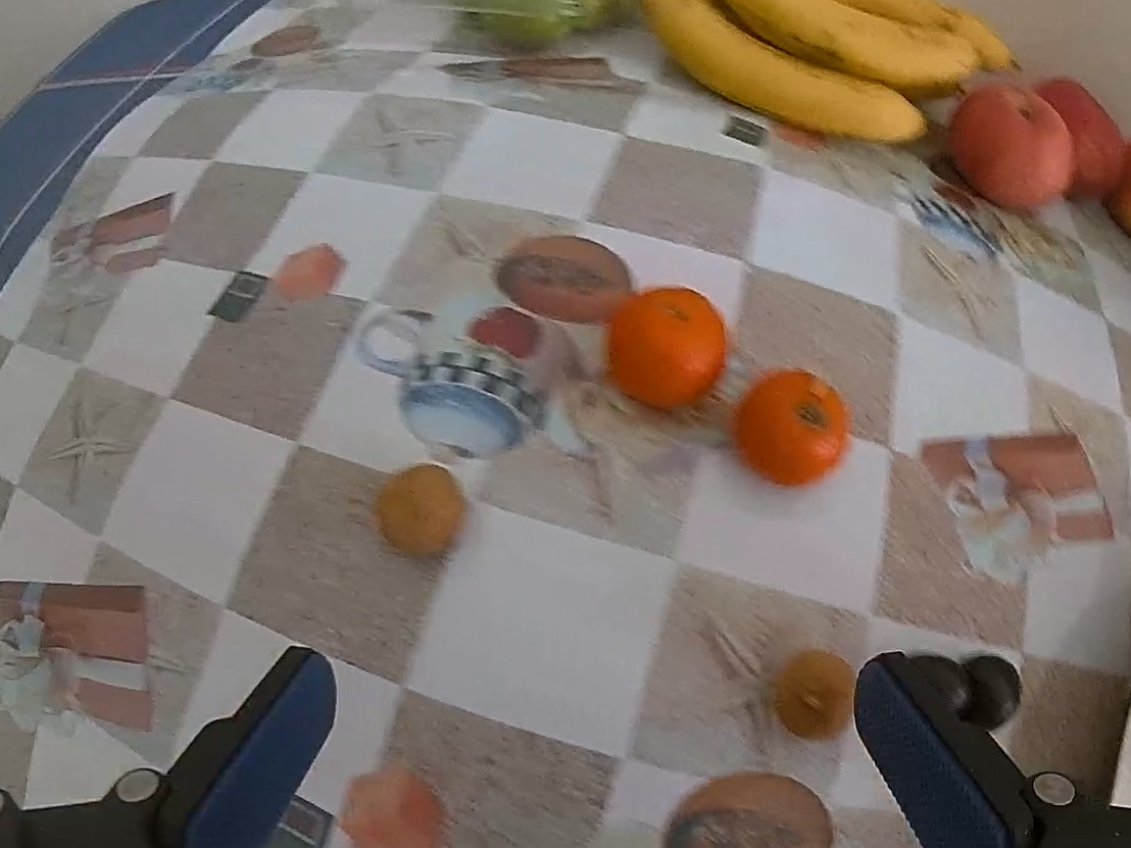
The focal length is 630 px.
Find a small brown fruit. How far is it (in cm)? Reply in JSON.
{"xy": [423, 503], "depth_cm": 17.1}
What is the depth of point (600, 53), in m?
0.301
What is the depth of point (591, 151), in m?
0.257
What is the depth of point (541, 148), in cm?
25.7
